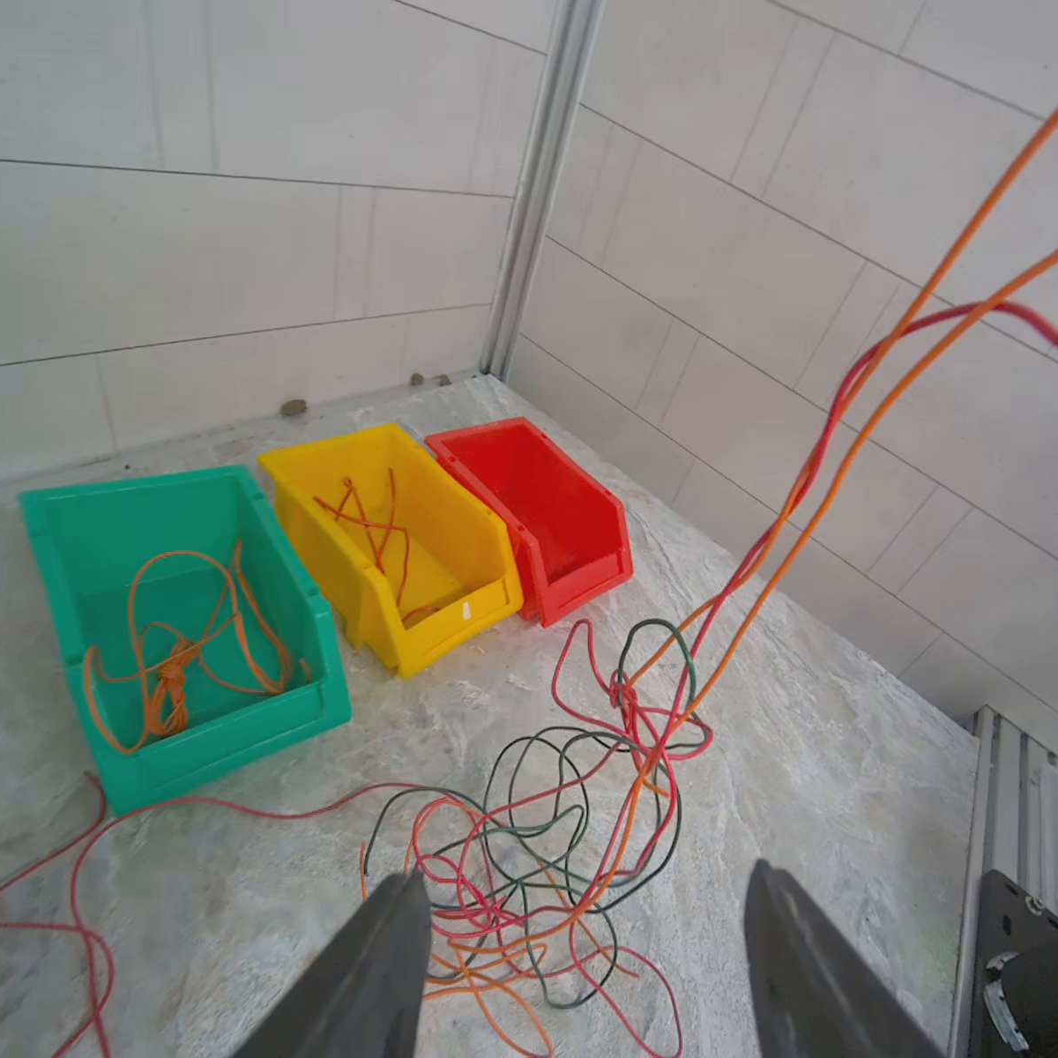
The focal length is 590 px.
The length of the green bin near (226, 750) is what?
That's around 18.1 cm.

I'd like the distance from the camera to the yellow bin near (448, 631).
It's about 41.6 cm away.

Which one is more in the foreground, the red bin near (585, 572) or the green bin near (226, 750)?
The green bin is nearer the lens.

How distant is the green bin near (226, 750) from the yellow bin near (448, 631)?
The distance is about 14.5 cm.

